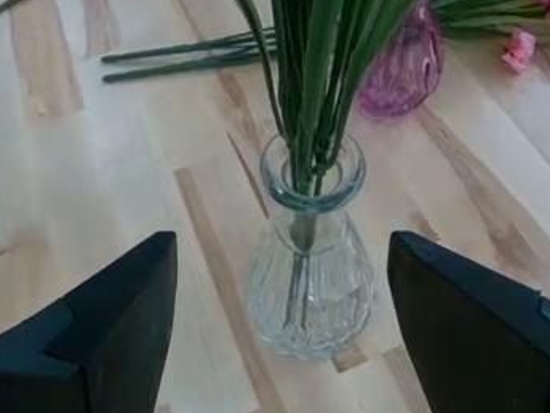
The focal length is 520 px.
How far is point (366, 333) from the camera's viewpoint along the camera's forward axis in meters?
0.292

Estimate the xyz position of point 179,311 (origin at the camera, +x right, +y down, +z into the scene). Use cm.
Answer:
(-5.5, 6.0, 30.1)

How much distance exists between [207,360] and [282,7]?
0.213 m

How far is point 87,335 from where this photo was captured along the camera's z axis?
6.3 cm

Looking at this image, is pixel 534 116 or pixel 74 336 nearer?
pixel 74 336

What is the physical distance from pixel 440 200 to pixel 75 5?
1.113ft

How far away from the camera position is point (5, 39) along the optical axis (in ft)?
1.362

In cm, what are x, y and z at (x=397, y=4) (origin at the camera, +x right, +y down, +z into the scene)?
(3.1, -5.2, 13.0)

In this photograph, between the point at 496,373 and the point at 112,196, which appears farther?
the point at 112,196

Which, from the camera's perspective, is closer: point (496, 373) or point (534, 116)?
point (496, 373)

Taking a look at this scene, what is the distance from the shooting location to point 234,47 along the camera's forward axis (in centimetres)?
39.5

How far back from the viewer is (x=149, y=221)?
0.328 meters

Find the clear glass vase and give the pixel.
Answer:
(307,271)

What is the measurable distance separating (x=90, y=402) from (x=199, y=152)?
301mm

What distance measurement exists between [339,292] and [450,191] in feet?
0.428

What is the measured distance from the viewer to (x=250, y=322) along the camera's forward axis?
297 mm

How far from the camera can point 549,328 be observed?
6.9cm

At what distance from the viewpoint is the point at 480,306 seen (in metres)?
0.077
